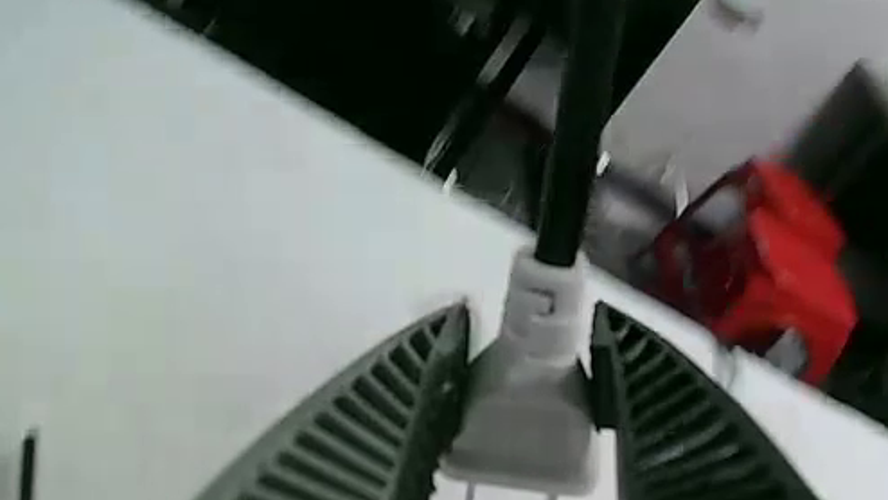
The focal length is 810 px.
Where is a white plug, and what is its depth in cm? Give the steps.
Position in the image: (525, 437)
Opposite edges: (515, 487), (556, 268)
Size in pixels = √((556 - 515)² + (487 - 268)²) = 223 px
True size ≈ 3.2 cm
Distance = focal length × true size / size in pixels = 810 × 3.2 / 223 = 11.6 cm
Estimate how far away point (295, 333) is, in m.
0.305
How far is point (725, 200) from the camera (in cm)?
206.0
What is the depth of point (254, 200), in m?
0.346
